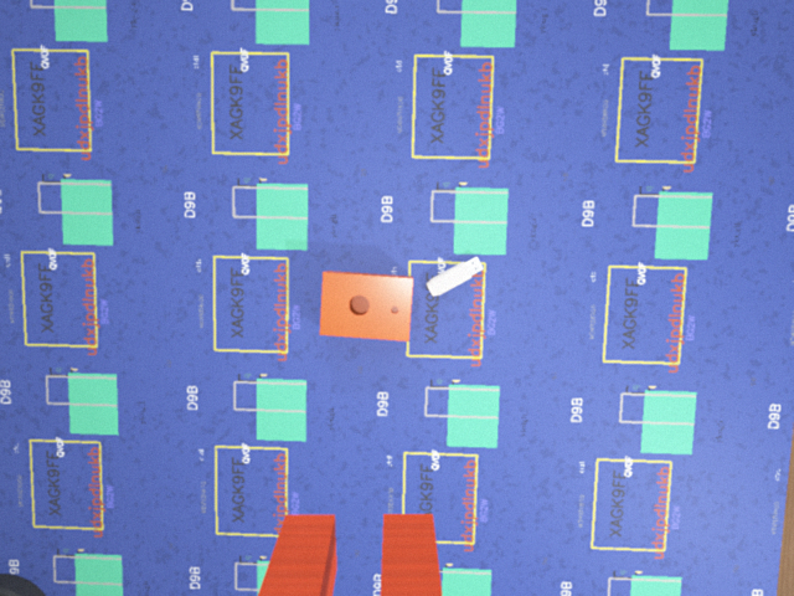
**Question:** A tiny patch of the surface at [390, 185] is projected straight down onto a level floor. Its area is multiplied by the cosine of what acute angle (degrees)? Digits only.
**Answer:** 0

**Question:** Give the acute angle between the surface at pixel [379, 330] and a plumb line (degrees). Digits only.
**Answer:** 90

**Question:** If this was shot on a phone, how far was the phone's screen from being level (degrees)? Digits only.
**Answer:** 5

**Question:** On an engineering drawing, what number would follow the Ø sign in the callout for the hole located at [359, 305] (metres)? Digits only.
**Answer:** 0.017

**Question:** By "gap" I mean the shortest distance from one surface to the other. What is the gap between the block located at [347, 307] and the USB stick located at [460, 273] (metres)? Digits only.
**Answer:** 0.012

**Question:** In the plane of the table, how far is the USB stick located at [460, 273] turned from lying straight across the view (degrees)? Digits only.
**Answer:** 29

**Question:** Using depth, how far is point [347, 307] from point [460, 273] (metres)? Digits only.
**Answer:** 0.099

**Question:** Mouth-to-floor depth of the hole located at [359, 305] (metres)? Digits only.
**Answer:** 0.020

